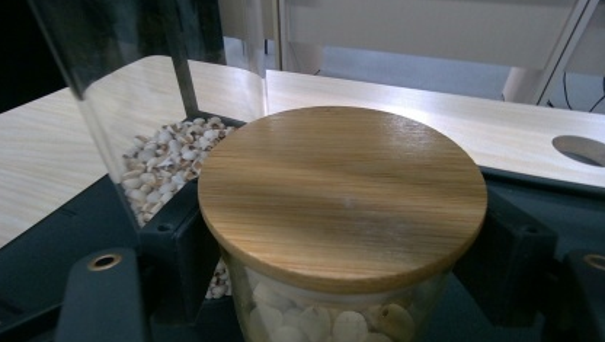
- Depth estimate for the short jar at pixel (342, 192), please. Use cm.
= 7.6
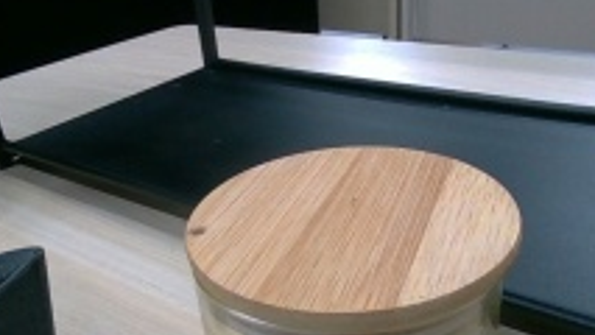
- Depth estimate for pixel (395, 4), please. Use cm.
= 217.5
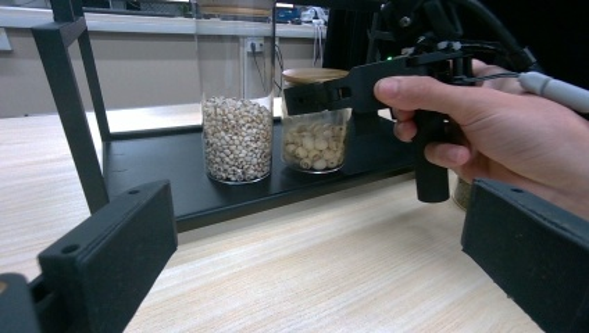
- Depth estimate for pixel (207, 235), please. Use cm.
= 22.8
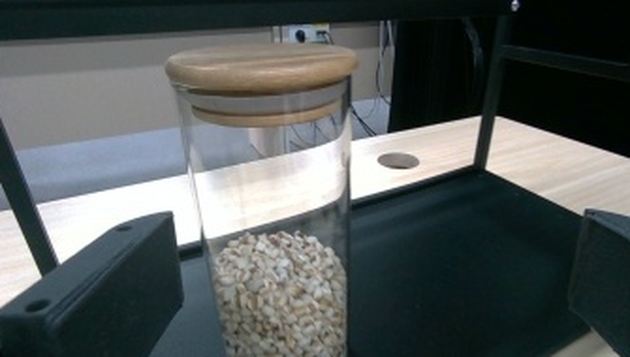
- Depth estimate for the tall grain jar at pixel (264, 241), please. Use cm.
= 15.7
